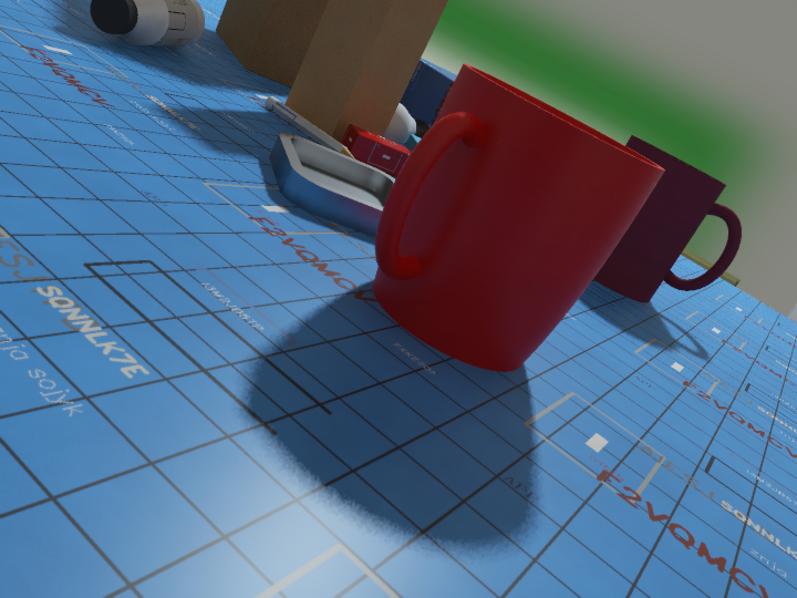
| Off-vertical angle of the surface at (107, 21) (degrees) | 0° |
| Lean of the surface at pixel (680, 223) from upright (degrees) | 0° |
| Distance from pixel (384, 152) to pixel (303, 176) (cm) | 19.2 cm |
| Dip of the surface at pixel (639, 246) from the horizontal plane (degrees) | 90° |
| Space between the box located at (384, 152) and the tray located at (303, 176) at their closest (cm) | 7.1 cm |
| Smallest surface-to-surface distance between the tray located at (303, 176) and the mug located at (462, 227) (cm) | 4.3 cm |
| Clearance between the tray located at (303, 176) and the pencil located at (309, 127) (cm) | 4.7 cm |
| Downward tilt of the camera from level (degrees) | 19° |
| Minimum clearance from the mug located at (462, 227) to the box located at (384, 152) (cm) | 21.2 cm |
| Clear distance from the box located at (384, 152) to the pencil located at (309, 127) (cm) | 0.8 cm |
